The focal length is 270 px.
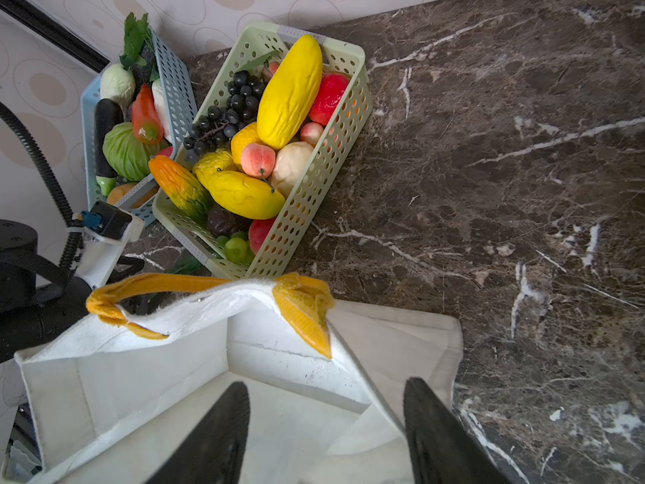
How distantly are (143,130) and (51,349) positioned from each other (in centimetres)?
33.9

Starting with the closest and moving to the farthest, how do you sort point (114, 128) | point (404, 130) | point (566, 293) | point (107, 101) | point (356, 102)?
point (566, 293) < point (356, 102) < point (404, 130) < point (114, 128) < point (107, 101)

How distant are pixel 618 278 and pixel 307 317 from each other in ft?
0.99

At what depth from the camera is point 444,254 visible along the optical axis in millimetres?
306

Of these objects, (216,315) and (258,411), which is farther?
(258,411)

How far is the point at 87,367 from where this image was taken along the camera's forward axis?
0.23 meters

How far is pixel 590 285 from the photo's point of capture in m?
0.25

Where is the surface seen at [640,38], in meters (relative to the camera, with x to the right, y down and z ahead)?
(0.320, -0.192, 0.264)

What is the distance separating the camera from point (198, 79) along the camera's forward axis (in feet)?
1.78

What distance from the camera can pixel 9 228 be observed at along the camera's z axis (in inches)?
9.83

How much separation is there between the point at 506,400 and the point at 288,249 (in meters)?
0.28

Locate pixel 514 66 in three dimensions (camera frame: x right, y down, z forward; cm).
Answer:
(22.3, -19.0, 30.7)

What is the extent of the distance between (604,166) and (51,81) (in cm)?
96.1

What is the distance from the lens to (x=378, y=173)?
0.35 m

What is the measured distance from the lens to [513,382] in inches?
10.29

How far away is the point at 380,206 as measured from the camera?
345mm

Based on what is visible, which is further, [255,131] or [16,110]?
[16,110]
